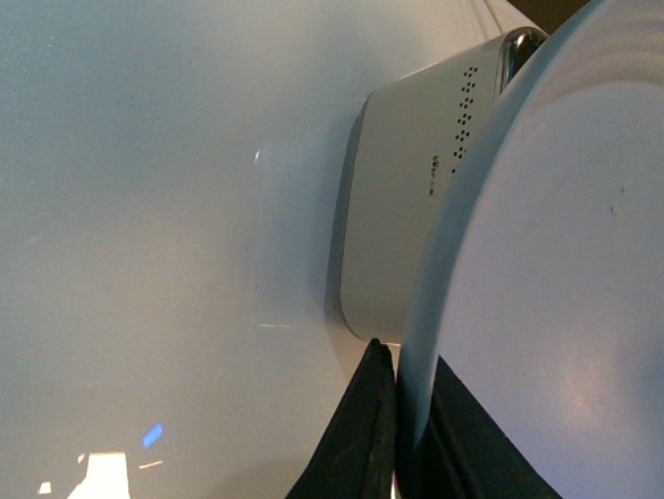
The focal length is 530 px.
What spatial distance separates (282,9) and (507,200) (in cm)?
43.2

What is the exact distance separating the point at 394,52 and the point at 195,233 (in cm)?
30.8

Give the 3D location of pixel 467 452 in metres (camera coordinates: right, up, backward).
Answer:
(0.018, -0.027, -0.071)

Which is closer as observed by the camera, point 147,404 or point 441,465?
point 441,465

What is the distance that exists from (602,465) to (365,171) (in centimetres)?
35.9

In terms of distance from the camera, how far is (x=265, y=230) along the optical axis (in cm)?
45.4

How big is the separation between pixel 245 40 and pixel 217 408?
0.310 metres

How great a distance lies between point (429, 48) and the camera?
1.991ft

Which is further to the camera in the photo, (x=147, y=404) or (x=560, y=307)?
(x=147, y=404)

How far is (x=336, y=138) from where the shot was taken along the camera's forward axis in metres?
0.509

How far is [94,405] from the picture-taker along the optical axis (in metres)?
0.365

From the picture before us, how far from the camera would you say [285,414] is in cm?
45.2

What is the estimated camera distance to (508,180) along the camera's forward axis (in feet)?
0.390

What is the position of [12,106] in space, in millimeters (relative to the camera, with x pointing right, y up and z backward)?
(-209, 94, -349)

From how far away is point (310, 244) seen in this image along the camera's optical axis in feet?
1.576

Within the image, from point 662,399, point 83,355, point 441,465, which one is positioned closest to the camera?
point 441,465

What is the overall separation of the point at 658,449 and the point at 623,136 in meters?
0.099

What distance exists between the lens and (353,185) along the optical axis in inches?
19.22

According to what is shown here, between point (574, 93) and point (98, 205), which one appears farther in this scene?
point (98, 205)

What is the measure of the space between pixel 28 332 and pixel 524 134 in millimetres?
339

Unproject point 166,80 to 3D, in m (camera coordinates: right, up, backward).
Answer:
(-0.130, 0.133, -0.414)

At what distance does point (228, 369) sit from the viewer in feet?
1.395

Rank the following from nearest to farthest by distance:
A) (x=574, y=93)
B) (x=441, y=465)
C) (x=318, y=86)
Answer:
(x=441, y=465), (x=574, y=93), (x=318, y=86)
